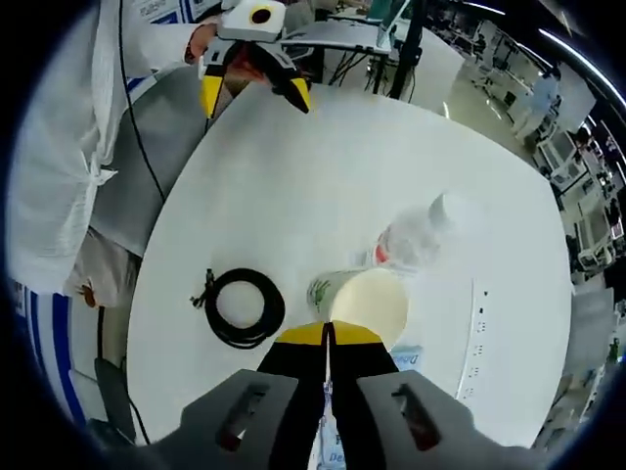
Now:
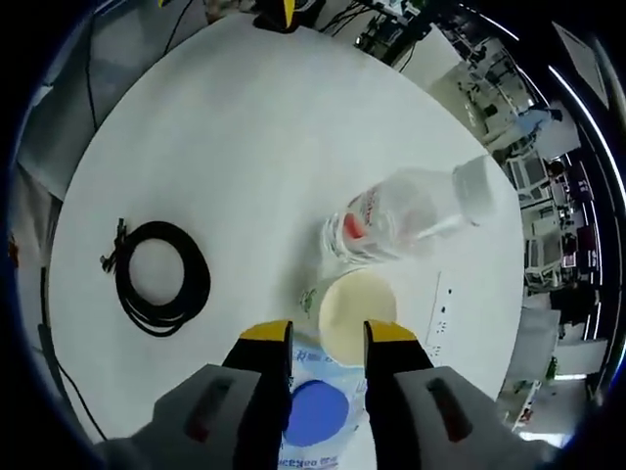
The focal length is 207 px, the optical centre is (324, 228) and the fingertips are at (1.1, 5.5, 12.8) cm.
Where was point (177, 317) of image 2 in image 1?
[259, 335]
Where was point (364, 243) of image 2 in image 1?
[389, 264]
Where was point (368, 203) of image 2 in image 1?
[385, 237]
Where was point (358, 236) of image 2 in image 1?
[384, 260]
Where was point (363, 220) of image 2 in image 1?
[385, 249]
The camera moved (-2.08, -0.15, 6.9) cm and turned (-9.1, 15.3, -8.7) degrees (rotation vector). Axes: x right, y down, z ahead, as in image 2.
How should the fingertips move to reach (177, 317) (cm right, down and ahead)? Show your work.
In image 1: (259, 335)
Lens distortion: too large to triangulate
Depth ≈ 14.4 cm
Right of the camera ≈ -13.7 cm
Down from the camera ≈ 8.3 cm
From the fingertips = (right, down, depth) - fingertips = (-13.7, 8.3, 14.4) - (1.1, 5.5, 12.8) = (-14.8, 2.8, 1.6) cm
Between the fingers? no
